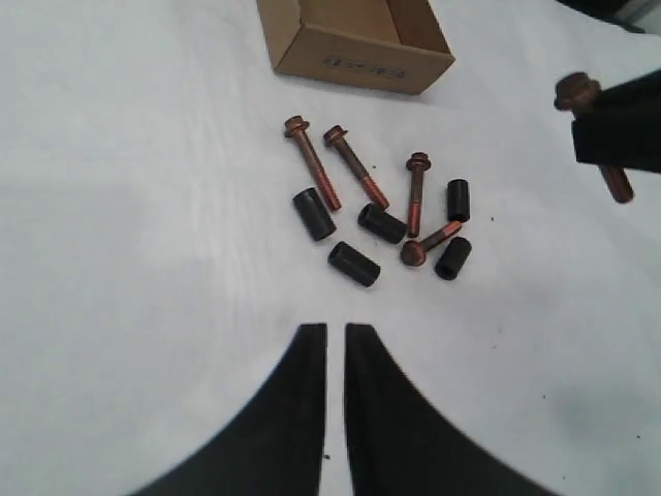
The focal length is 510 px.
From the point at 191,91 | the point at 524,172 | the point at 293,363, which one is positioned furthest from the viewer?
the point at 524,172

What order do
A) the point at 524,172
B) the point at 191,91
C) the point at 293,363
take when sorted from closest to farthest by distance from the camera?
the point at 293,363 < the point at 191,91 < the point at 524,172

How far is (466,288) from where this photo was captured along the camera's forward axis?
0.401 metres

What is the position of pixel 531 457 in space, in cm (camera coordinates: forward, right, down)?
(35.7, 13.9, 16.0)

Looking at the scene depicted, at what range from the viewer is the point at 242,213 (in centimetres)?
34.3

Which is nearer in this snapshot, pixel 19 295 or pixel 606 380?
pixel 19 295

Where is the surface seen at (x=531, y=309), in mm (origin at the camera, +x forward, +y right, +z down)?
(421, 164, 69)

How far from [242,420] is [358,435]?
0.81 inches

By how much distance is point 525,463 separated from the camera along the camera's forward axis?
35.3 centimetres

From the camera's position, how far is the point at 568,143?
1.838ft

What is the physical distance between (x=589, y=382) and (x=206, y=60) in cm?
39.0

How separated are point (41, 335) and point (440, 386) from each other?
24.6 centimetres

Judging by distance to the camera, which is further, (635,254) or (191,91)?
(635,254)

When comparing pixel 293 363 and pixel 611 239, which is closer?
pixel 293 363

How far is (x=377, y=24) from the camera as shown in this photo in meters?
0.481

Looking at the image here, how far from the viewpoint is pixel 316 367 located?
0.094m

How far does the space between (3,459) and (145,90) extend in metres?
0.230

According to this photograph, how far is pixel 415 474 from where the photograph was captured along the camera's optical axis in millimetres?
62

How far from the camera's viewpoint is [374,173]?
0.410 m

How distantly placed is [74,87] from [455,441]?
1.092 feet

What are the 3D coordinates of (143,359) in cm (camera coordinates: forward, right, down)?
(27.8, -10.2, 7.2)

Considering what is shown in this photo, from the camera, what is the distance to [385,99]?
1.484 feet

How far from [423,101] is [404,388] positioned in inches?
16.61
